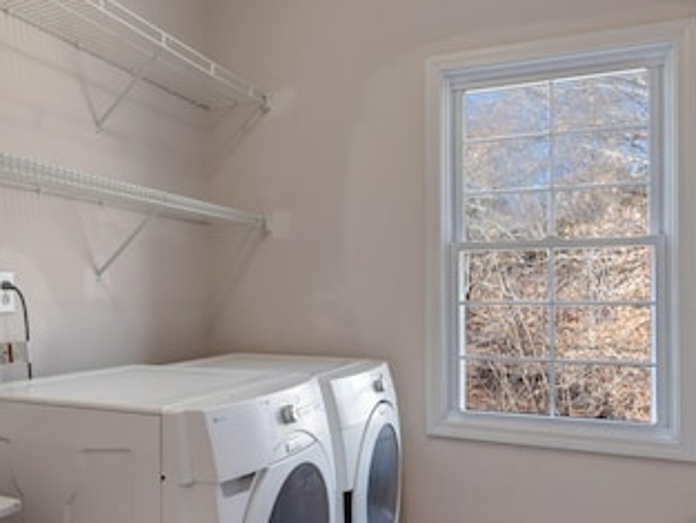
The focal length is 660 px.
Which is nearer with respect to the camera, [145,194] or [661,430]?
[145,194]

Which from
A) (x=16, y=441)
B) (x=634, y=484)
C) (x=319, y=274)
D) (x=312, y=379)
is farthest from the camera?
(x=319, y=274)

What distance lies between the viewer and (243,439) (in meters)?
1.30

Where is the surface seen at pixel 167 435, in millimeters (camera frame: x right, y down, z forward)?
(-351, 336, 1216)

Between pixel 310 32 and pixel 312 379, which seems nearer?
pixel 312 379

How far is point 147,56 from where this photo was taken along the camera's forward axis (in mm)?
2310

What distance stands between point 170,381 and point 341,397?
20.4 inches

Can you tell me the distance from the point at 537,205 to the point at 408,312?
601mm

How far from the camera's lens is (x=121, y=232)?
2.32 m

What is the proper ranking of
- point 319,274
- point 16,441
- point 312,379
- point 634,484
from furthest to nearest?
1. point 319,274
2. point 634,484
3. point 312,379
4. point 16,441

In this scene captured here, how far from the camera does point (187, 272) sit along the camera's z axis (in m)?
2.71

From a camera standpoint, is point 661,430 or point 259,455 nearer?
point 259,455

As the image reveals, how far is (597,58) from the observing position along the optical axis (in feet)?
8.02

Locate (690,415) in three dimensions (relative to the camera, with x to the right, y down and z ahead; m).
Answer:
(1.08, 0.50, 2.21)

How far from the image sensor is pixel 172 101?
8.69ft

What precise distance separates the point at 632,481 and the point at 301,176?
5.34 feet

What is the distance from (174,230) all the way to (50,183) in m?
0.74

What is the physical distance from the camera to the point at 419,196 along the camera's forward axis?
2542 mm

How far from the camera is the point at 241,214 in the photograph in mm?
2480

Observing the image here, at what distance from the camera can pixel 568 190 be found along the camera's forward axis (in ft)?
8.13

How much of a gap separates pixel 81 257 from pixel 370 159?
1.15 meters

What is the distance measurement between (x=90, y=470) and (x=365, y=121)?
177cm

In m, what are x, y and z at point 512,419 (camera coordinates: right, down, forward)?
(0.59, 0.59, 2.45)
